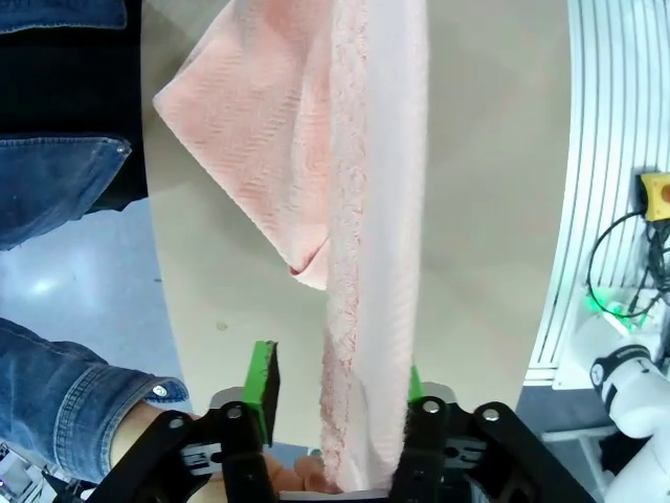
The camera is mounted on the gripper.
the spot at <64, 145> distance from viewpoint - 35.2 cm
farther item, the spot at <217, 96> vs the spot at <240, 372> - the spot at <240, 372>
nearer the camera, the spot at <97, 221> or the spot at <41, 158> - the spot at <41, 158>
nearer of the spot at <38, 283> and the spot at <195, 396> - the spot at <195, 396>
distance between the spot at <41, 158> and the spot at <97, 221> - 152.6 cm
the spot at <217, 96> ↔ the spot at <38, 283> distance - 222.4 cm
